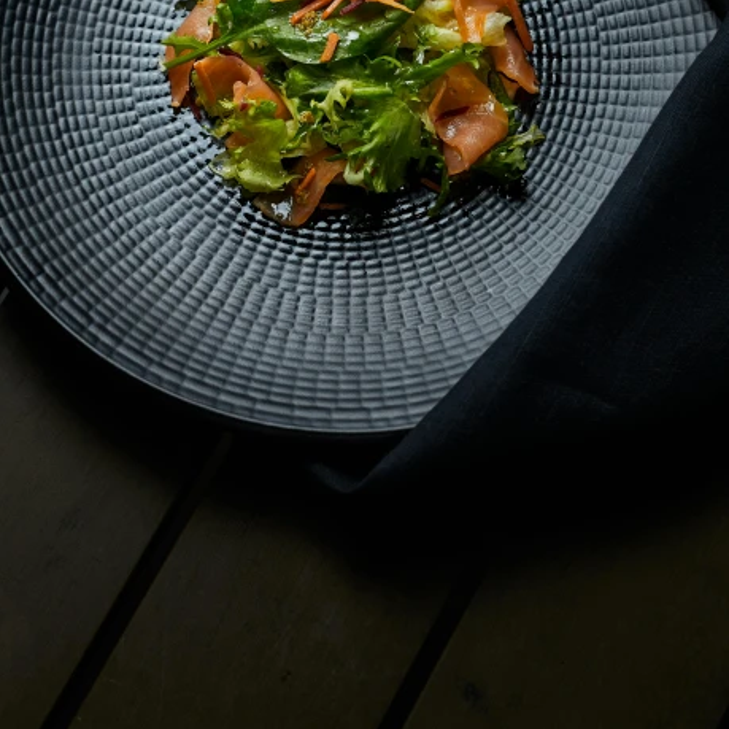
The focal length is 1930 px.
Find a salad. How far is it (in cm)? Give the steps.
Pixel: (354, 37)
Endpoints: (164, 65), (523, 18)
Apparent size = √((523 - 164)² + (65 - 18)²) = 362 px
True size ≈ 12.8 cm
Depth = focal length · true size / apparent size = 1930 · 12.8 / 362 = 68.2 cm
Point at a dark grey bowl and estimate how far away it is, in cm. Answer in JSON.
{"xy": [146, 169], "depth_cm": 68.8}
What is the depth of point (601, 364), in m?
0.67
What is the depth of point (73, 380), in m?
0.69
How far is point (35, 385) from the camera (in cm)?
69.2
